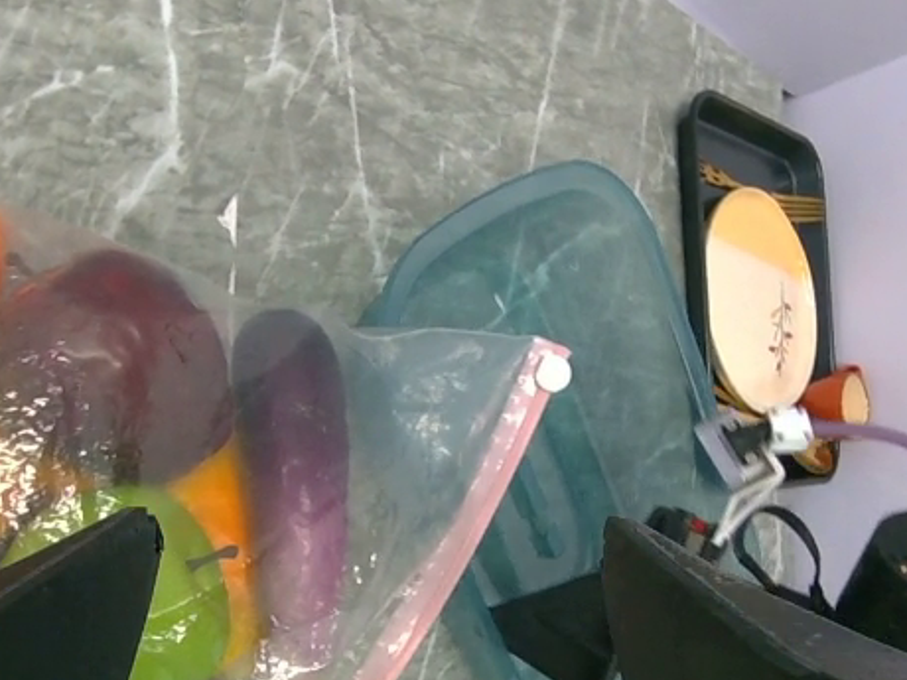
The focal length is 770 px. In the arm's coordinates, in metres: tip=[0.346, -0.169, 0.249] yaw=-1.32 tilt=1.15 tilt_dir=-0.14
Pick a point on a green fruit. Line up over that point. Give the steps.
Green fruit: at (186, 625)
Going straight down, the gripper lands at: (46, 530)
Gap right in the picture ≈ 0.016 m
Gap up in the picture ≈ -0.031 m
Picture right, in the arm's axes = (cos(yaw), sin(yaw)) = (cos(-1.32), sin(-1.32)) = (0.248, -0.969)
Picture up, in the arm's axes = (-sin(yaw), cos(yaw)) = (0.969, 0.248)
Move = gap right · picture right + gap up · picture up = 0.016 · (0.248, -0.969) + (-0.031) · (0.969, 0.248) = (-0.026, -0.023) m
Goal = tip + move = (0.346, -0.169) + (-0.026, -0.023) = (0.320, -0.192) m
Length of the move = √((-0.026)² + (-0.023)²) = 0.035 m
Already lined up (within 0.02 m)? 0.035 ≥ 0.02, so no
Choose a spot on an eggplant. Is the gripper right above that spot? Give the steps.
Eggplant: at (286, 373)
Going straight down, the gripper lands at: (46, 530)
Gap right in the picture ≈ 0.062 m
Gap up in the picture ≈ 0.062 m
Picture right, in the arm's axes = (cos(yaw), sin(yaw)) = (cos(-1.32), sin(-1.32)) = (0.248, -0.969)
Picture up, in the arm's axes = (-sin(yaw), cos(yaw)) = (0.969, 0.248)
Move = gap right · picture right + gap up · picture up = 0.062 · (0.248, -0.969) + 0.062 · (0.969, 0.248) = (0.075, -0.045) m
Goal = tip + move = (0.346, -0.169) + (0.075, -0.045) = (0.421, -0.214) m
Length of the move = √(0.075² + (-0.045)²) = 0.087 m
Lined up (within 0.02 m)? 0.087 ≥ 0.02, so no
